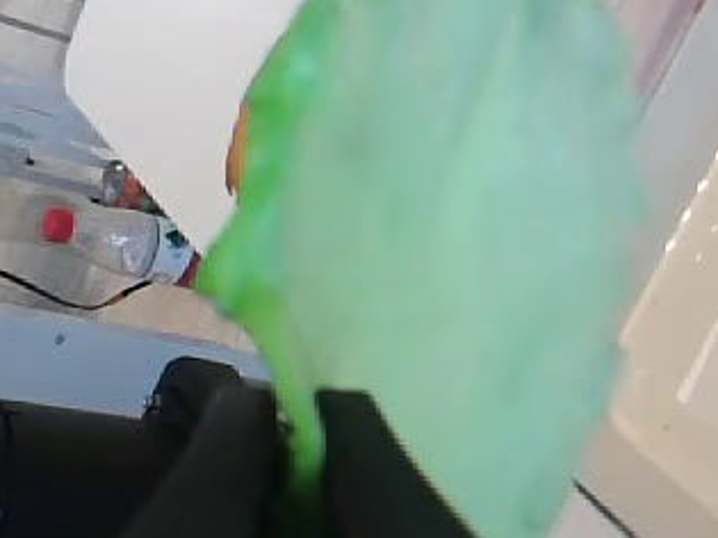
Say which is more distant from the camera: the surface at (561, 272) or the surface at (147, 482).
The surface at (147, 482) is the farther one.
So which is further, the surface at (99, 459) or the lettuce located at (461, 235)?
I'd go with the surface at (99, 459).
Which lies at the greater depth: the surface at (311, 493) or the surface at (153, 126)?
That's the surface at (153, 126).
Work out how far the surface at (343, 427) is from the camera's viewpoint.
Somewhere near 10.7 centimetres.
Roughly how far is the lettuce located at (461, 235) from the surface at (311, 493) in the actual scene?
Close to 5.5 centimetres.
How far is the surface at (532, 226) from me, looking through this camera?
16.6 centimetres, roughly.
